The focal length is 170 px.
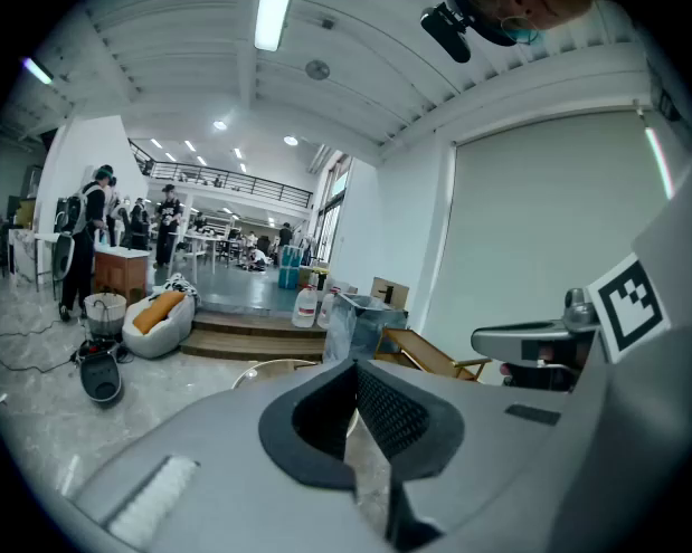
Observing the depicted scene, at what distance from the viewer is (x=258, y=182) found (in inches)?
237.77

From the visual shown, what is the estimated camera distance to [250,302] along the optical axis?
2151 mm

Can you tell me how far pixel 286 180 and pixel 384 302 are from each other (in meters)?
7.18

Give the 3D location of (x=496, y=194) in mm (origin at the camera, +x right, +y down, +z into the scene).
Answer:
(1173, -645, 972)

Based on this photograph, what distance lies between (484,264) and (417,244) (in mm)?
595

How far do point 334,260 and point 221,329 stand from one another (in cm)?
226.7

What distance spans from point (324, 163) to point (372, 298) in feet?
21.18

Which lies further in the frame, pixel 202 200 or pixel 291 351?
pixel 202 200

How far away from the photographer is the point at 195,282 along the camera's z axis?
2.18m

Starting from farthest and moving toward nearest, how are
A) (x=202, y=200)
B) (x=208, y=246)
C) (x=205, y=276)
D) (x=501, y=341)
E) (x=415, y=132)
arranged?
(x=202, y=200)
(x=208, y=246)
(x=205, y=276)
(x=415, y=132)
(x=501, y=341)

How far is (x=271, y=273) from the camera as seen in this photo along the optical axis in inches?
178.95

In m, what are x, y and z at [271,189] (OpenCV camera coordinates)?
(-3.149, -3.656, 6.335)

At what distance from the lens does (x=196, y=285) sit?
6.969 ft

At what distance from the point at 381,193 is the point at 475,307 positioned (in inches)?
70.19

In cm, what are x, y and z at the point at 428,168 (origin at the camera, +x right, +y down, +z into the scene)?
(80.5, -107.2, 139.2)

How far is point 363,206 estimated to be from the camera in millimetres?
2540

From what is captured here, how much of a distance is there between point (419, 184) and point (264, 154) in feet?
23.35

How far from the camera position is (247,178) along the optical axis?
5788 millimetres

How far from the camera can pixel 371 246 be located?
2.18m

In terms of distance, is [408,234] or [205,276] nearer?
[408,234]

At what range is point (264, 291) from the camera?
2790 millimetres

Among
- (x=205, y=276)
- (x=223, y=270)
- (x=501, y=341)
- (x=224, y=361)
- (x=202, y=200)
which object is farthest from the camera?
(x=202, y=200)

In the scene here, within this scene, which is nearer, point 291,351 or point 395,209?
point 291,351
